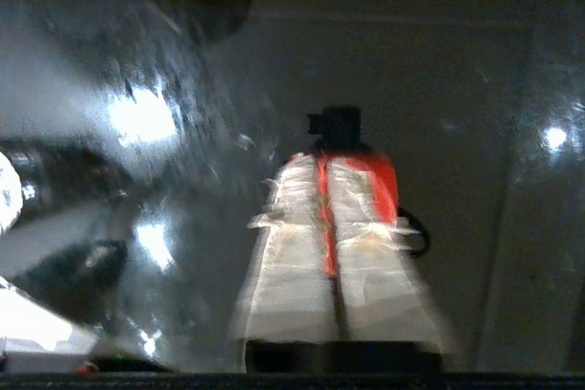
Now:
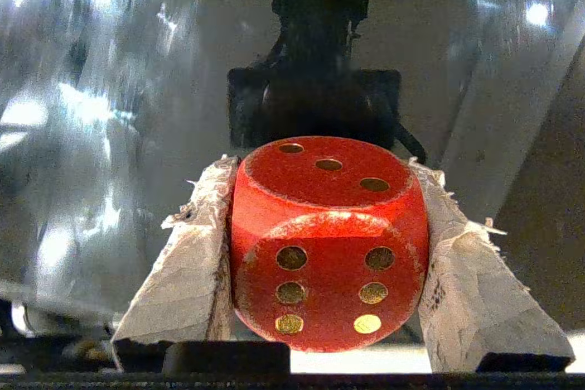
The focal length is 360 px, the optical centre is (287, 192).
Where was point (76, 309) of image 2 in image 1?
[167, 358]
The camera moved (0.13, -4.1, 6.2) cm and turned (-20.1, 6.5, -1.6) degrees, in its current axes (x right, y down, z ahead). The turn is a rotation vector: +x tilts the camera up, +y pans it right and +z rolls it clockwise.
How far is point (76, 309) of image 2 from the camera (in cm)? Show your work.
In image 1: (167, 358)
Lens distortion: small
Corrected for the turn = (167, 358) rotated by (20.1, -6.5, 1.6) degrees = (130, 221)
Parallax in y = 221 - 309 = -88 px
Pixels from centre = 221 - 192 = 29 px
Depth = (focal length * move down - pixels from centre * move ahead) / parallax = (360 * (-4.1) - 29 * 6.2) / (-88) = (-1476 - 179.8) / (-88) = -1655.8 / (-88) = 18.8 cm
